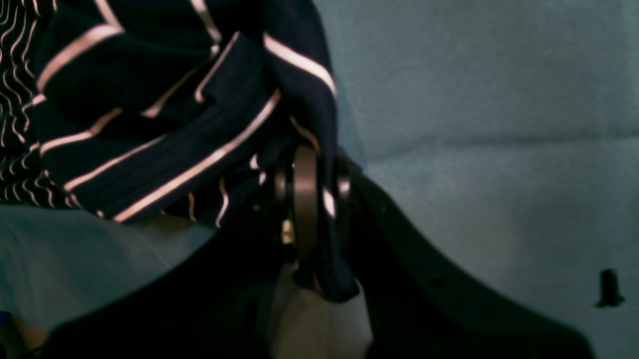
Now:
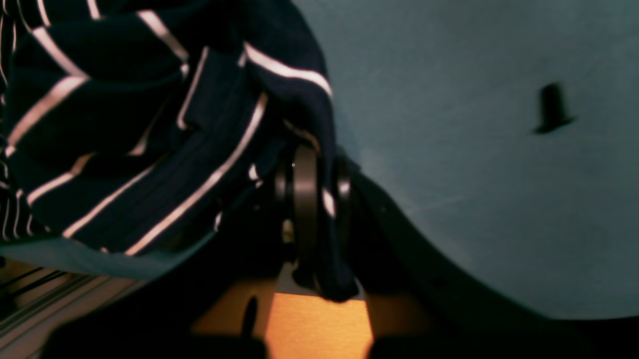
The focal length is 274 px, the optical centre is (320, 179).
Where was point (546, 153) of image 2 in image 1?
[620, 330]
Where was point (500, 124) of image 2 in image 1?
[574, 299]
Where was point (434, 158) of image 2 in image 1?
hidden
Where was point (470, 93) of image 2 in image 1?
[544, 269]
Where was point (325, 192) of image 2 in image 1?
moved
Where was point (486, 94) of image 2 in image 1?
[561, 272]
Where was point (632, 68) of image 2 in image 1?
out of view
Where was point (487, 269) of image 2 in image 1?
out of view
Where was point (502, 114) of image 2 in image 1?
[577, 291]
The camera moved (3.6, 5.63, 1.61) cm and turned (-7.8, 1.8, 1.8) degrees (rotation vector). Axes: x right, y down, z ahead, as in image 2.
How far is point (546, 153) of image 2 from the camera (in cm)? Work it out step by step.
Match in image 1: (620, 330)
Lens distortion: too large to triangulate
Estimated depth ≈ 11.2 cm
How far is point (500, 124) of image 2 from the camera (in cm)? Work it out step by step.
Match in image 1: (574, 299)
Lens distortion: small
Without the rotation = (574, 299) rotated by (7.8, -1.8, -1.8) degrees = (550, 247)
Parallax in y = 247 − 124 = 123 px
Pixels from centre = 247 − 179 = 68 px
Depth = (focal length × move down − pixels from centre × move ahead) ÷ parallax = (274 × 5.63 − 68 × 1.61) ÷ 123 = (1542.62 − 109.48) ÷ 123 = 1433.14 ÷ 123 = 11.7 cm
